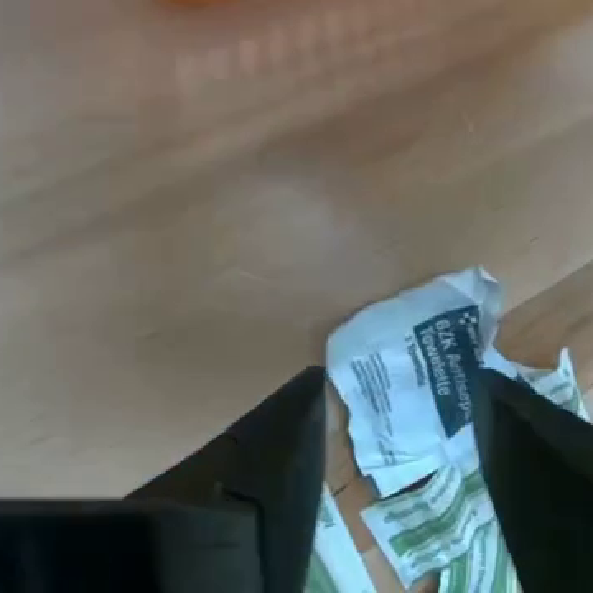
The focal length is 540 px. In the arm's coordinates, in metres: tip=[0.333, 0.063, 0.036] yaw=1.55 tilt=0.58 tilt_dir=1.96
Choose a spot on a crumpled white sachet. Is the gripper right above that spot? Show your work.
Crumpled white sachet: at (415, 371)
Going straight down, the gripper lands at: (329, 363)
Error right in the picture ≈ 0.025 m
Error up in the picture ≈ -0.005 m
Picture right, in the arm's axes = (cos(yaw), sin(yaw)) = (cos(1.55), sin(1.55)) = (0.021, 1.000)
Picture up, in the arm's axes = (-sin(yaw), cos(yaw)) = (-1.000, 0.021)
Move = error right * picture right + error up * picture up = 0.025 * (0.021, 1.000) + (-0.005) * (-1.000, 0.021) = (0.006, 0.025) m
Target = tip + move = (0.333, 0.063) + (0.006, 0.025) = (0.339, 0.088) m
Length of the move = sqrt(0.006^2 + 0.025^2) = 0.026 m
Lined up (within 0.02 m)? 0.026 >= 0.02, so no
